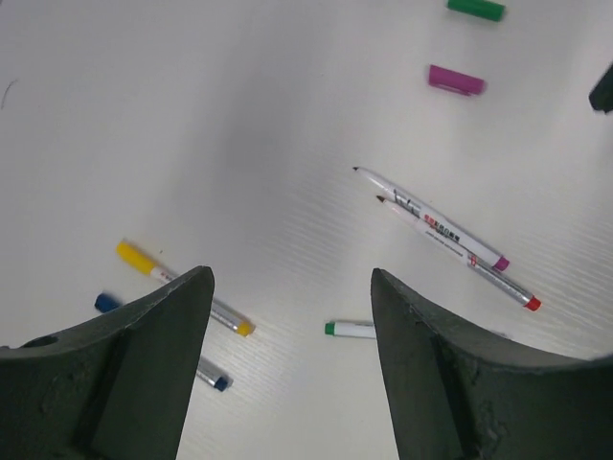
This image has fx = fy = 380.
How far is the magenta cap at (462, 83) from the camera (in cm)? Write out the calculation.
Real span ≈ 4.2 cm
Endpoints: (429, 74), (484, 90)
Apparent span = √((484 - 429)² + (90 - 74)²) = 57 px
Depth = focal length × real span / apparent span = 380 × 4.2 / 57 = 28.0 cm
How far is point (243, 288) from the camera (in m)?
0.31
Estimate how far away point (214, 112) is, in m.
0.33
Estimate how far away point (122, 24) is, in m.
0.37
